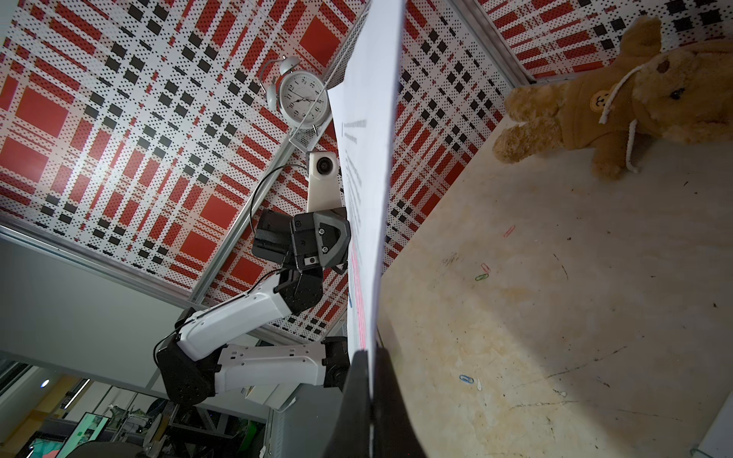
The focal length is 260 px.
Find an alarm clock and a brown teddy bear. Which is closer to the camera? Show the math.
Alarm clock: pixel (291, 97), depth ≈ 55.3 cm
Brown teddy bear: pixel (657, 94), depth ≈ 33.5 cm
Compare the depths: 33.5 < 55.3
Closer to the camera: brown teddy bear
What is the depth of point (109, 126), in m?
0.566
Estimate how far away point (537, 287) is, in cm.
41.4
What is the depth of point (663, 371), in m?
0.271
